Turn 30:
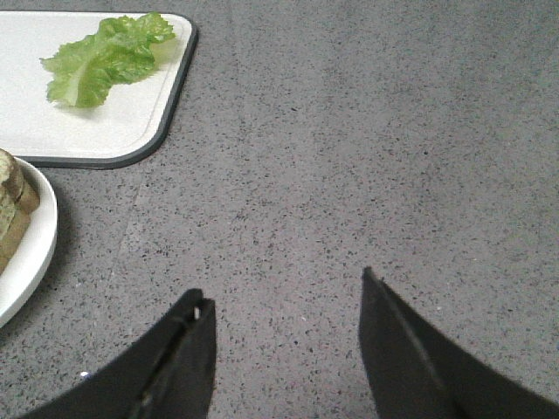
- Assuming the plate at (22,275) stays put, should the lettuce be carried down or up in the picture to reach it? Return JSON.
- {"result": "down"}
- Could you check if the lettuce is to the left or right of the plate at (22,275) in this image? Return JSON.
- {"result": "right"}
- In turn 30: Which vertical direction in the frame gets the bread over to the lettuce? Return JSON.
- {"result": "up"}
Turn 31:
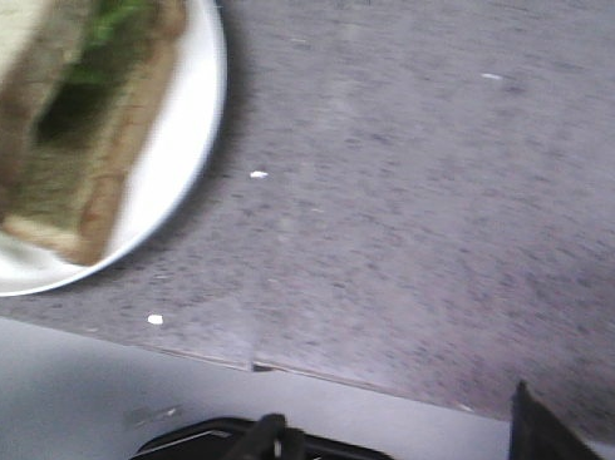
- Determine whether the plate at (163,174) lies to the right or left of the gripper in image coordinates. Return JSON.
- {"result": "left"}
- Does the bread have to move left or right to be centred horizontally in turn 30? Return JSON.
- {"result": "right"}
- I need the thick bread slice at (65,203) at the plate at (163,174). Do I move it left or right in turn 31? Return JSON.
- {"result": "right"}
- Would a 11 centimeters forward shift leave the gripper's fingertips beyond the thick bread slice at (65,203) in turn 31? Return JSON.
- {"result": false}
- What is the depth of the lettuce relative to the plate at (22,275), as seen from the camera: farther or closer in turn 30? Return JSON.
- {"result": "farther"}
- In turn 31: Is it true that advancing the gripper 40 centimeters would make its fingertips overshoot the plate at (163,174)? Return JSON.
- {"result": true}
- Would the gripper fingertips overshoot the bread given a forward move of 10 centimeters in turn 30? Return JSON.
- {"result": false}
